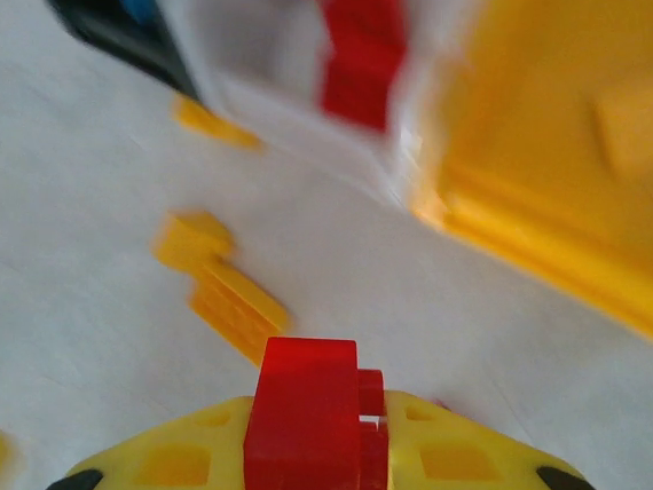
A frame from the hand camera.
Looking at this photo, is the spot at 286,282 or the spot at 18,282 farther from where the picture was taken? the spot at 18,282
The spot at 403,325 is how far from the camera? Report lengths in centimetres. Round it. 24 cm
From where the camera sits, does the spot at 557,203 lie nearer than the spot at 382,212? Answer yes or no. yes
what is distance of the spot at 487,311 to the camera
Report lengths in centimetres. Round it. 22 cm
How far does the camera sit from the spot at 541,376? Report lengths in centimetres. Round it. 21 cm
Straight-line distance, the spot at 541,376 to the spot at 382,212? Report lengths in centimetres. Round it. 11 cm
